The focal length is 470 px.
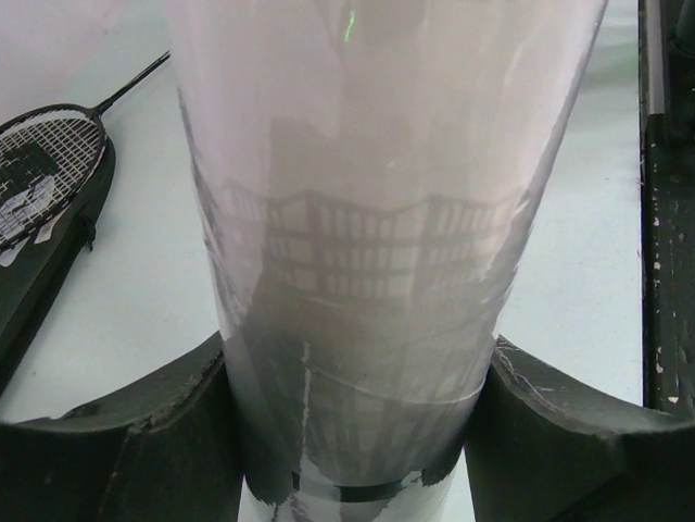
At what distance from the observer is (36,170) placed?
0.533 metres

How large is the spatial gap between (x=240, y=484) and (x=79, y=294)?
0.394 meters

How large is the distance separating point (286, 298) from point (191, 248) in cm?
37.6

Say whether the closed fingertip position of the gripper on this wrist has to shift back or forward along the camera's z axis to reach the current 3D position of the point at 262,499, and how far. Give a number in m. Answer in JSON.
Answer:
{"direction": "back", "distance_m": 0.039}

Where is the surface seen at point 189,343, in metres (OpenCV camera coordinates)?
(-0.122, 0.064, 0.367)

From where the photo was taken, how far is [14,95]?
0.632m

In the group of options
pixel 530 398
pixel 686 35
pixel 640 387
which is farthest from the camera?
pixel 686 35

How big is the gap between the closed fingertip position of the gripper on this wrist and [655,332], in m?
0.212

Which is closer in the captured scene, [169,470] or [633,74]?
[169,470]

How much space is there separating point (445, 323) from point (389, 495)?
47 mm

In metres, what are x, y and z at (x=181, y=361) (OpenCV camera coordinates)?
(-0.035, 0.021, 0.101)

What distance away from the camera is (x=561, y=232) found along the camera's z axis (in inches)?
12.46

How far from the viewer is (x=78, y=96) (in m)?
0.637

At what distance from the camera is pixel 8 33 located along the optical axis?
0.621 m

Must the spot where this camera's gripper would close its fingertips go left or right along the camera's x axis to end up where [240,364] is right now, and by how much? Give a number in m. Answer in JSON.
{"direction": "left", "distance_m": 0.024}

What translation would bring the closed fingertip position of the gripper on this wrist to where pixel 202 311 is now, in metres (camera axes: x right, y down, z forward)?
(-0.121, 0.022, 0.230)

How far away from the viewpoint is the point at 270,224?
60 mm

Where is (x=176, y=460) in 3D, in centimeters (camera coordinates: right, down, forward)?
(-2.6, 3.0, 7.1)

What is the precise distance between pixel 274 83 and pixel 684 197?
33.9cm

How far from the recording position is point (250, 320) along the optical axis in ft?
0.246

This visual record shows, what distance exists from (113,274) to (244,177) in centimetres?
42.6

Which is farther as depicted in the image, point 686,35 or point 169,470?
point 686,35

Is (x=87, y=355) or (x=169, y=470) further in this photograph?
(x=87, y=355)

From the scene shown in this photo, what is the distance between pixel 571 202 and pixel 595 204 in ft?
0.052

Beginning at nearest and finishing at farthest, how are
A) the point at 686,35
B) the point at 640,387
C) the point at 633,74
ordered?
the point at 640,387 < the point at 686,35 < the point at 633,74

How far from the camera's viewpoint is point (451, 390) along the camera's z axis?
0.085 meters

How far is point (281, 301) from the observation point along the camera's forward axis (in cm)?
6.8
